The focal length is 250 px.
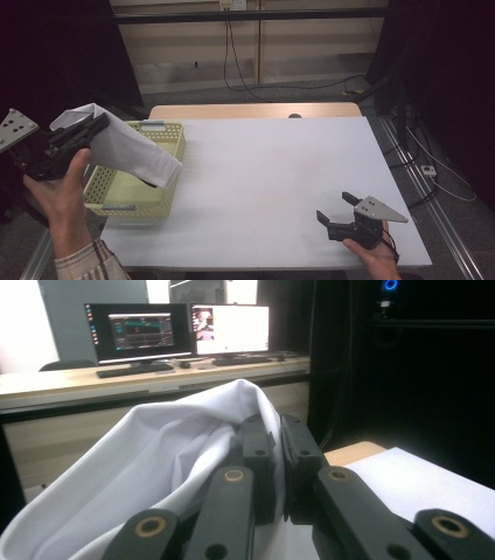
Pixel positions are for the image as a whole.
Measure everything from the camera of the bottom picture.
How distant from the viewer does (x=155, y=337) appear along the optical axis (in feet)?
5.384

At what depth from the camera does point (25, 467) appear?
3.905ft

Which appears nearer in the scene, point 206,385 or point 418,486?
point 418,486

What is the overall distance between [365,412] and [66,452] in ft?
5.573

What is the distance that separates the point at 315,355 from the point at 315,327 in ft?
0.534

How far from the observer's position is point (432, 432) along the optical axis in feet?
4.132

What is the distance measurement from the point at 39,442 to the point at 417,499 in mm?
1500

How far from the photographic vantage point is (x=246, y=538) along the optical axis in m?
0.050

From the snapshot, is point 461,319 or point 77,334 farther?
point 77,334

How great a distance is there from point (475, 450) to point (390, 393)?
0.476 metres

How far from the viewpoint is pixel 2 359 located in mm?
2476

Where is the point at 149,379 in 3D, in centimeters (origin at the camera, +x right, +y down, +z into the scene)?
(-54.4, -22.3, 139.1)

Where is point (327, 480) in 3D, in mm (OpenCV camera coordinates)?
(21, 16, 68)

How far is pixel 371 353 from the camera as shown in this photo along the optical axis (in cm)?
150.4

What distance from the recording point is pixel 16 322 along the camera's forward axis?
242.0 cm

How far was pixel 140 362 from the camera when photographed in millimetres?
1671

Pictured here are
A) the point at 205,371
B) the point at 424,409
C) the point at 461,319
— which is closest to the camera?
the point at 461,319
